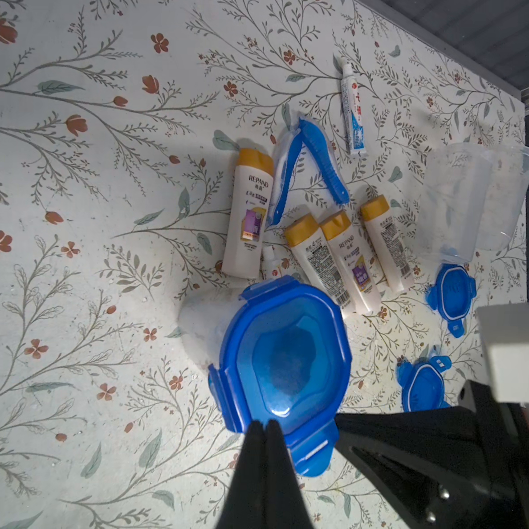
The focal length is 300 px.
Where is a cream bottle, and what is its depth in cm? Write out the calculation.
Location: (254, 171)
Opposite edges: (240, 277), (257, 150)
Apparent size = √((257 − 240)² + (277 − 150)²) = 128 px
True size ≈ 11.8 cm
Distance from the camera = focal length × true size ÷ apparent size = 300 × 11.8 ÷ 128 = 27.7 cm
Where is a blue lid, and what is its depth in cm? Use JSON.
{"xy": [259, 368], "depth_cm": 14.7}
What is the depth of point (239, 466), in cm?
7.4
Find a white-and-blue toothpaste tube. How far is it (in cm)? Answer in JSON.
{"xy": [351, 104], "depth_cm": 36.7}
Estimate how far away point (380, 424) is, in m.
0.165
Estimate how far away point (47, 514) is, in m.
0.230
